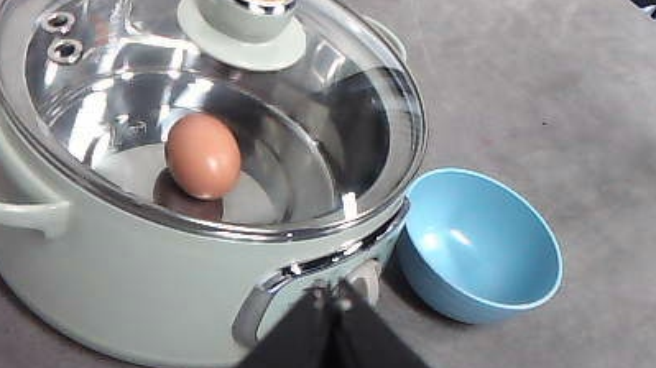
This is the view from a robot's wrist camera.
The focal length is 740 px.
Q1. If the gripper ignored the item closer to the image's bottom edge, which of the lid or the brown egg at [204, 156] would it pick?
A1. The lid.

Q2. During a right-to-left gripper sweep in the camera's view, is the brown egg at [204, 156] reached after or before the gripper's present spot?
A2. After.

